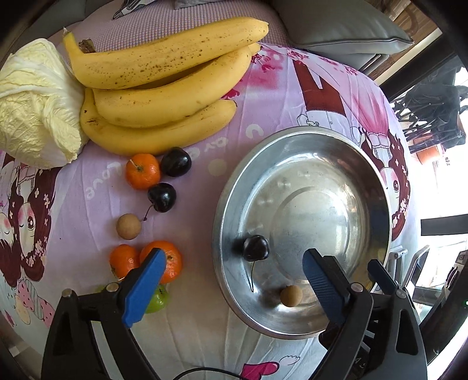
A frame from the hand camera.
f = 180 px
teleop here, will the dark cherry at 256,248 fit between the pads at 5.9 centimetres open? yes
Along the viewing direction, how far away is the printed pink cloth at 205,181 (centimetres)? 17.7 centimetres
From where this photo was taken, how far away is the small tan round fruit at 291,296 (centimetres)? 16.1 centimetres
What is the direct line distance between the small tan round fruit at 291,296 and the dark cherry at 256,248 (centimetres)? 6.8 centimetres
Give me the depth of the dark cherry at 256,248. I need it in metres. 0.160 metres
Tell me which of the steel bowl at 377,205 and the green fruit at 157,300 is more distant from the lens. the steel bowl
